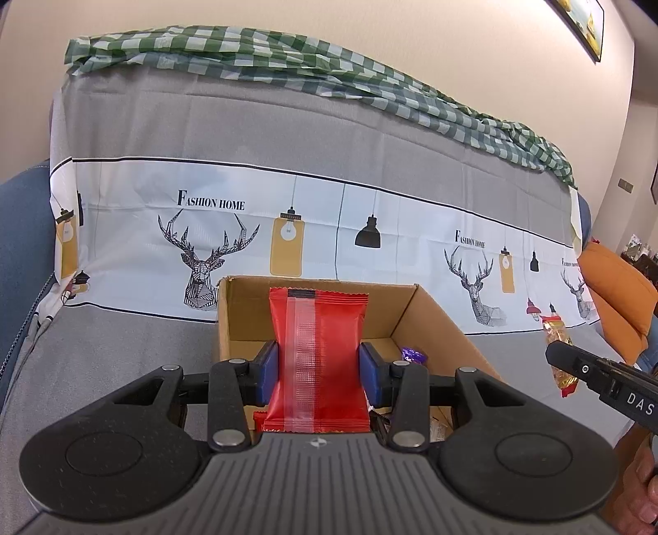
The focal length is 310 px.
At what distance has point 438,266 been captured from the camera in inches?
26.21

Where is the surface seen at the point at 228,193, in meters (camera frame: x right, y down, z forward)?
(-0.166, -0.148, 0.525)

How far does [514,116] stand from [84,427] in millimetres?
1202

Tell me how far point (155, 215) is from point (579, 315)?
1273mm

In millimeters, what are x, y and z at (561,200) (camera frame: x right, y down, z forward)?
(923, -286, 875)

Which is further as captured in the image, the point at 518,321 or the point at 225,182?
the point at 518,321

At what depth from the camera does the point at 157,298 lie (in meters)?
0.442

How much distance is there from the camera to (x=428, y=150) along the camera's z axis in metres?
0.631

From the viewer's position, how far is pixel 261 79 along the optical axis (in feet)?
1.523

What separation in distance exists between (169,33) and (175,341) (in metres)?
0.545

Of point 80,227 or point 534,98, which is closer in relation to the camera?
point 80,227

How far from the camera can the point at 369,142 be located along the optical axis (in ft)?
1.902

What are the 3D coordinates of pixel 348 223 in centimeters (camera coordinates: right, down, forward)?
(5.6, -10.3, 60.6)

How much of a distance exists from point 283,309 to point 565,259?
3.874 feet

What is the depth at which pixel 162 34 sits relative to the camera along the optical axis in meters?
0.368

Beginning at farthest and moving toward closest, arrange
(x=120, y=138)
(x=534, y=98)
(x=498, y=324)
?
(x=534, y=98) → (x=498, y=324) → (x=120, y=138)

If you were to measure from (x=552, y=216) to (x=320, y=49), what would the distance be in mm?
935

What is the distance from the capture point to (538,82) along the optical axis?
74.7 centimetres

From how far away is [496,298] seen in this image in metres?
0.699

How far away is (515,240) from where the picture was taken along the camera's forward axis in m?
0.766

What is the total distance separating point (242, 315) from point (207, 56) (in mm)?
447

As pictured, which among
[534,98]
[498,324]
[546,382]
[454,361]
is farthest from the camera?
[534,98]

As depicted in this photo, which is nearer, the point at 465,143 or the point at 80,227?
the point at 80,227
